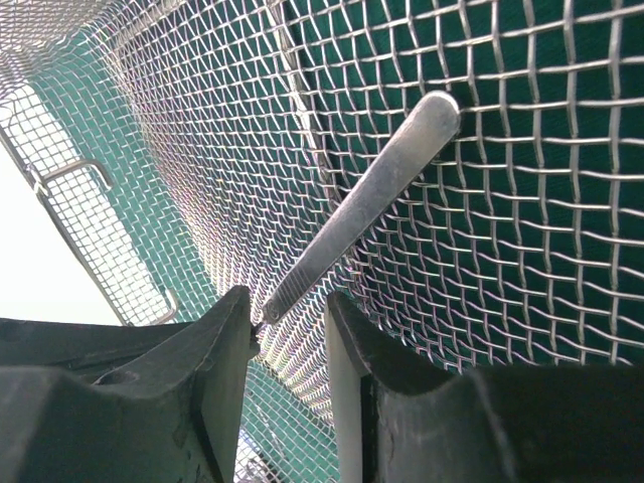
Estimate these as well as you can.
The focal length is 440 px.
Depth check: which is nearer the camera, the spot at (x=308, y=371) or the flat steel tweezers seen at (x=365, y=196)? The flat steel tweezers seen at (x=365, y=196).
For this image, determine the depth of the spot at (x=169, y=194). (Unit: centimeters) 26.1 centimeters.
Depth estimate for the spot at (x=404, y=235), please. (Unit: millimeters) 110 millimeters.
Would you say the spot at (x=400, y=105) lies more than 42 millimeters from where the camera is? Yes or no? Yes.
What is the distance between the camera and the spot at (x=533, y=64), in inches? 2.6 inches.
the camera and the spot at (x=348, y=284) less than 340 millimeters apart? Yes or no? Yes.
